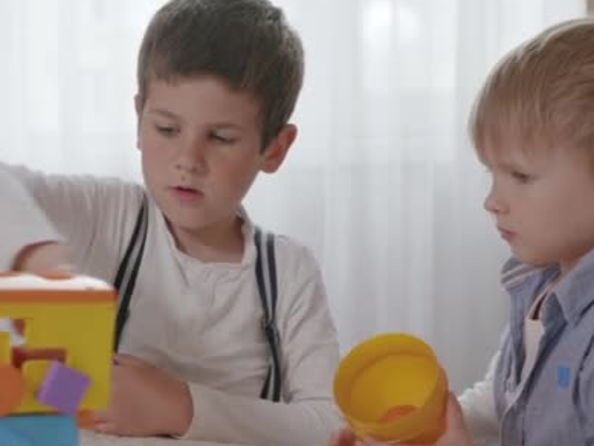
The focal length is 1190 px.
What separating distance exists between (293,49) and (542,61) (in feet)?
1.23

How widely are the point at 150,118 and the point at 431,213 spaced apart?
1040mm

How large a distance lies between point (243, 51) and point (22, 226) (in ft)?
1.41

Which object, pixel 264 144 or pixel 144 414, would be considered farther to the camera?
pixel 264 144

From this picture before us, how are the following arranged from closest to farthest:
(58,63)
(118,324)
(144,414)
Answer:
(144,414) → (118,324) → (58,63)

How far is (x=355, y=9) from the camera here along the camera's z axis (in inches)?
89.2

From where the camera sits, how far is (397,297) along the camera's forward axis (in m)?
2.35

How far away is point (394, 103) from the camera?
2.32 metres

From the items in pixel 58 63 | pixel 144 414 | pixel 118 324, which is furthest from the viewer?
pixel 58 63

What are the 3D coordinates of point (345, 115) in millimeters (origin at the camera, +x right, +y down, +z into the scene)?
(93, -206, 2282)

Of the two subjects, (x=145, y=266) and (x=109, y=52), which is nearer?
(x=145, y=266)

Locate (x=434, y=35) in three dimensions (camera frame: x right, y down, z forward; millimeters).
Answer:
(269, -366, 2342)

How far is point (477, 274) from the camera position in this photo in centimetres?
240

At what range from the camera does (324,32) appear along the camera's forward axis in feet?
7.40

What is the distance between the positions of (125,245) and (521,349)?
1.62ft

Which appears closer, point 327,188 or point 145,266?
point 145,266

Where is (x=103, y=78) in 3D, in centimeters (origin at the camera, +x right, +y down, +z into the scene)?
(-35, -26, 215)

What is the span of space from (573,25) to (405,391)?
1.46 ft

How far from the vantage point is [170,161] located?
1402 mm

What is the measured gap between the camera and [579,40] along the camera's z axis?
1276 millimetres

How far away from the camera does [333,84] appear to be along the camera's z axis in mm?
2269

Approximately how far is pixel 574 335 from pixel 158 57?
590mm

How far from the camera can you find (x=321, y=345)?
147cm
